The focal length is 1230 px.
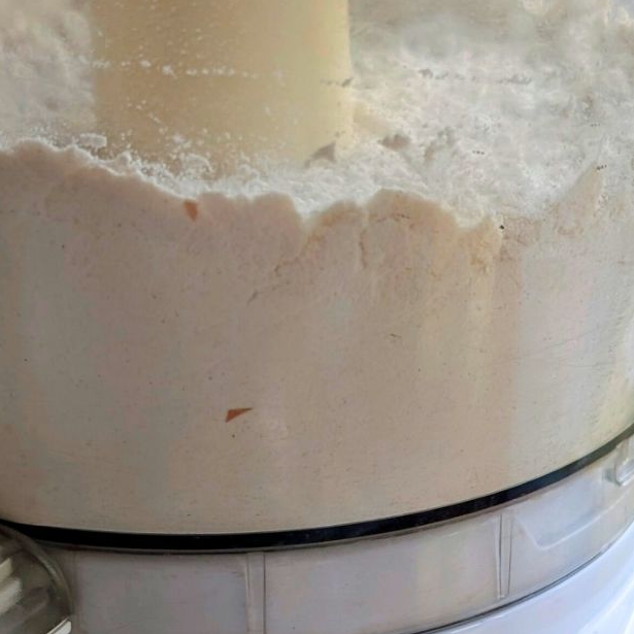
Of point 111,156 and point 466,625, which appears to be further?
point 466,625

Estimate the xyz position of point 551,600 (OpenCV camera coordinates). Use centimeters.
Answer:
(6, 8, 34)

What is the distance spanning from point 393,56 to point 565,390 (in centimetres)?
10

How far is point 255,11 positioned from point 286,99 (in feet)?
0.06

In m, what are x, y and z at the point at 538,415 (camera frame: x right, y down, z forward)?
(0.05, 0.02, 0.31)

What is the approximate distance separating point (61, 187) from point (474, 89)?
9 cm

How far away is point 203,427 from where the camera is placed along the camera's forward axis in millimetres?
276

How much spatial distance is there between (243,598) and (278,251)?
93 mm

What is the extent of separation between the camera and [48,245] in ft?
0.85

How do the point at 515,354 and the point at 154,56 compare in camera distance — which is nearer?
the point at 154,56

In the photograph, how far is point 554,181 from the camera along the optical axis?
0.27m

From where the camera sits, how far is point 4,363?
0.28m

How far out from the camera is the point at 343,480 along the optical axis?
29 cm

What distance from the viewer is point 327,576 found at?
30 centimetres

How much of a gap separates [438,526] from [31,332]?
0.36 feet

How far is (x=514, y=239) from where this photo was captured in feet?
0.89

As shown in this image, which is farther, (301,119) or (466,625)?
(466,625)

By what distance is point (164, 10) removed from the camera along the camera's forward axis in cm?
24

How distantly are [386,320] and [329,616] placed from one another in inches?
3.3

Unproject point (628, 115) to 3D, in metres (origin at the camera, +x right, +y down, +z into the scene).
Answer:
(0.07, -0.05, 0.29)

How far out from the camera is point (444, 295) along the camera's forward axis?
27cm
